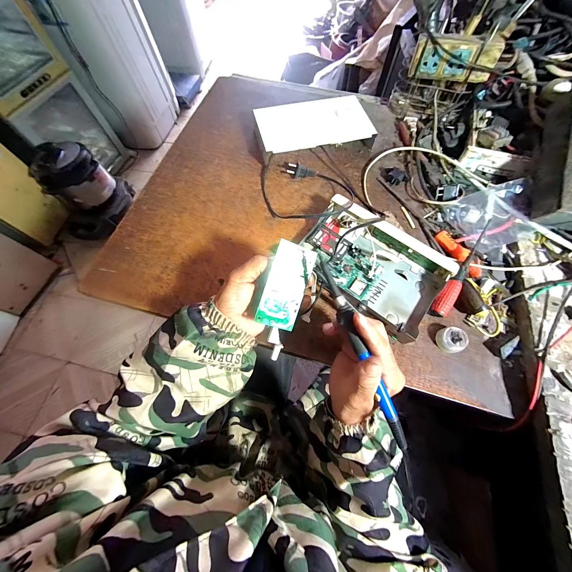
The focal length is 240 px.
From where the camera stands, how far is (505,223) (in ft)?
1.35

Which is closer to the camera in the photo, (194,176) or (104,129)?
(194,176)

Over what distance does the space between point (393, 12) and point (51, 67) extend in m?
1.75

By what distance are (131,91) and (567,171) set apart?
80.00 inches

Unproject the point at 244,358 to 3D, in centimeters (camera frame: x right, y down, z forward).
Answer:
(-5.1, 9.1, 30.1)

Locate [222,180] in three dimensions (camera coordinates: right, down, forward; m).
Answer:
(-0.123, -0.205, 0.468)

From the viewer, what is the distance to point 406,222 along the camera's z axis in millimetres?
435

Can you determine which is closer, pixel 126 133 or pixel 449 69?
pixel 449 69

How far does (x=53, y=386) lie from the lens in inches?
43.23

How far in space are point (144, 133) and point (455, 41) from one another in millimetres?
1874

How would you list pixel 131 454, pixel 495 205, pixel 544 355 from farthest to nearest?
pixel 495 205
pixel 544 355
pixel 131 454

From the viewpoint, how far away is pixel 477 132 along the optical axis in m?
0.47

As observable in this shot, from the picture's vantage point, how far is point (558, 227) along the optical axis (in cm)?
39.6

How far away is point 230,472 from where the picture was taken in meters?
0.30

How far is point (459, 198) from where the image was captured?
0.43 meters

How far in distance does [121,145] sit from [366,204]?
1910 mm

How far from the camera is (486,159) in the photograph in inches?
17.94

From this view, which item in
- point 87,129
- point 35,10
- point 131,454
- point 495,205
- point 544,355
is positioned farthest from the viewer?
point 87,129

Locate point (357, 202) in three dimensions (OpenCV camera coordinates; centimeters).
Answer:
(13.4, -15.7, 45.2)

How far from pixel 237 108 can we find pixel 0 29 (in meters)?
1.49

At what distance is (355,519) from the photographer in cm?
30.3

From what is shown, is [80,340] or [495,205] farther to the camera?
[80,340]

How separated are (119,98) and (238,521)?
206.4 centimetres
